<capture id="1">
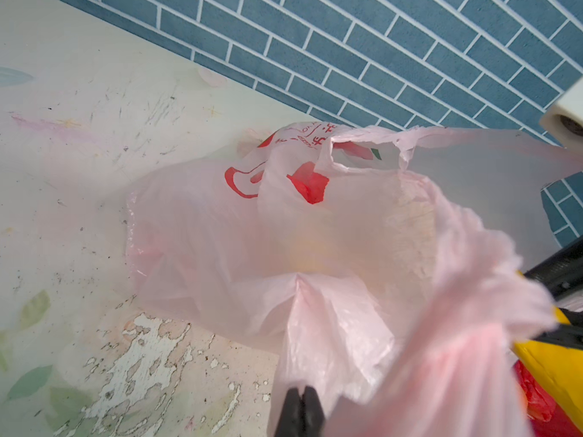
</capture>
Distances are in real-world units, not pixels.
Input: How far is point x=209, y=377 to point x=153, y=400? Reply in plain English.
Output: Just about 4.7 centimeters.
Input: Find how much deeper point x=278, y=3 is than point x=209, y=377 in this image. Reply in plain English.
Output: by 25.8 centimeters
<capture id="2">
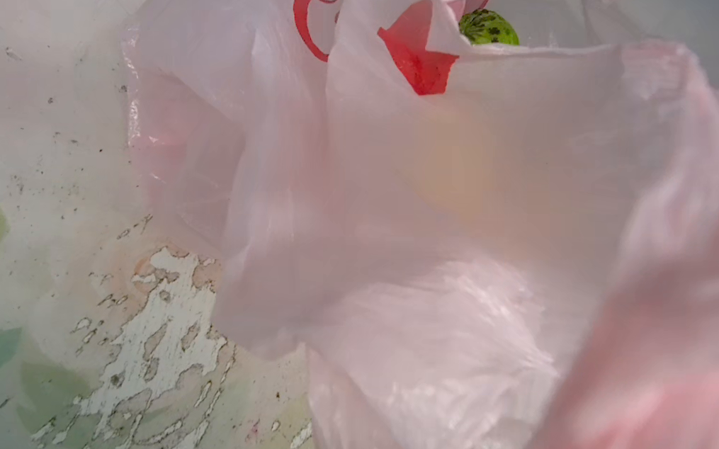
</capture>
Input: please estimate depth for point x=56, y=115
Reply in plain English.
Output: Roughly 26.9 centimeters from the viewpoint.
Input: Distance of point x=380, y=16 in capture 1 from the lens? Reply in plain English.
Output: It's 53.3 centimeters away.
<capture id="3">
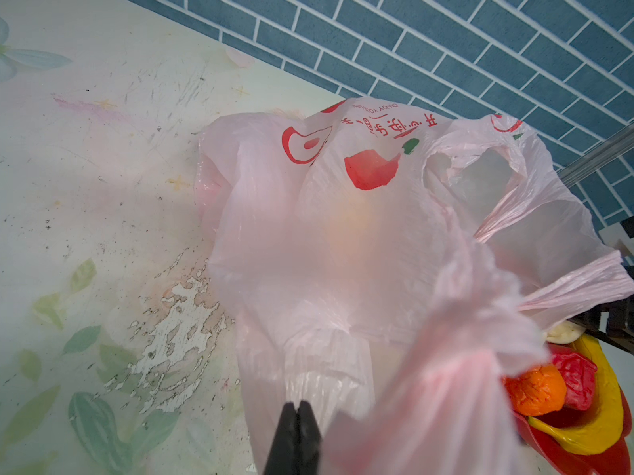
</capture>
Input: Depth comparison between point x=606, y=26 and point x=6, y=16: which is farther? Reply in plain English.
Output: Point x=606, y=26 lies farther out.
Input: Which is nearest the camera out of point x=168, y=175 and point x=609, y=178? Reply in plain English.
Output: Point x=168, y=175 is in front.
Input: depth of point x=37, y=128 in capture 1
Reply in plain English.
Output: 34.0 centimeters, roughly.
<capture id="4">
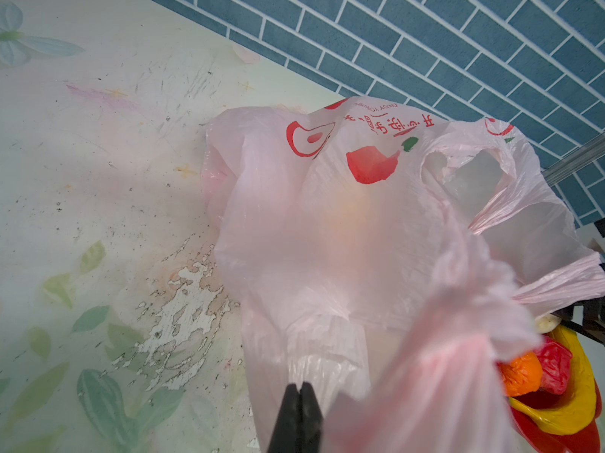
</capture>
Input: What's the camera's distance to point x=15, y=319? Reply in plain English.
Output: I'd say 18.6 centimeters.
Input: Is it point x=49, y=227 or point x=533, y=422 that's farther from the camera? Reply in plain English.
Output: Point x=533, y=422 is farther.
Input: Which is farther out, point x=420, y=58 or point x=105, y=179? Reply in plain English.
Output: That's point x=420, y=58.
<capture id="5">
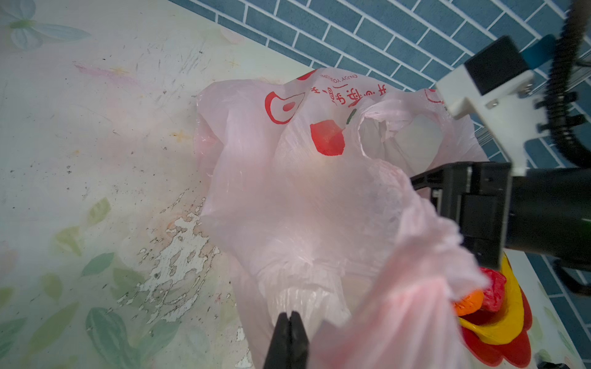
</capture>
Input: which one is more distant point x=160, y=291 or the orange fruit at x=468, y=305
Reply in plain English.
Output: Looks like the orange fruit at x=468, y=305.
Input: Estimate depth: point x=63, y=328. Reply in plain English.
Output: Close to 17.4 centimeters.
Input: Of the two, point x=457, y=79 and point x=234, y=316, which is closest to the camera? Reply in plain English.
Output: The nearer one is point x=457, y=79.
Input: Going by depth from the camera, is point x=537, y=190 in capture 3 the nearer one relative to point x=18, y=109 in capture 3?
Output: Yes.
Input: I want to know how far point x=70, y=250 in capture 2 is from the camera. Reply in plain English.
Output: Close to 24.3 centimeters.
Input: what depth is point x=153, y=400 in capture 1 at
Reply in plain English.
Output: It's 23.8 centimeters away.
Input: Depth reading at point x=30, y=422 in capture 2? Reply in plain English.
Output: Roughly 21.0 centimeters from the viewpoint.
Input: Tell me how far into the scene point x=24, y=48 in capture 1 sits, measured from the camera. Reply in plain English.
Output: Somewhere near 40.3 centimeters.
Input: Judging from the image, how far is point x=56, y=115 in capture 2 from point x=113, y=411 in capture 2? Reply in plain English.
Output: About 15.5 centimeters, straight-line.
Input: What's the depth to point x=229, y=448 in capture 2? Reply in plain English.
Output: Roughly 22.9 centimeters from the viewpoint.
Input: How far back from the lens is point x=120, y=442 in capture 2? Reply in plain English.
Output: Roughly 21.7 centimeters from the viewpoint.
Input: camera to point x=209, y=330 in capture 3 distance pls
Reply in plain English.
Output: Depth: 23.8 centimeters.
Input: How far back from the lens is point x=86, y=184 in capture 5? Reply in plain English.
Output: Close to 22.9 centimeters.
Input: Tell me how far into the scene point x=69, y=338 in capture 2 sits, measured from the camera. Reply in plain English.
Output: 22.7 centimeters from the camera.
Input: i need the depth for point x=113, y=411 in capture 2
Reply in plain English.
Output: Looks like 22.1 centimeters.
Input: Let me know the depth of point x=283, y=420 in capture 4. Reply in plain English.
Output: That's 7.0 centimeters.
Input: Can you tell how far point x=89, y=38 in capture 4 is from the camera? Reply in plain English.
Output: Roughly 36.7 centimeters from the viewpoint.
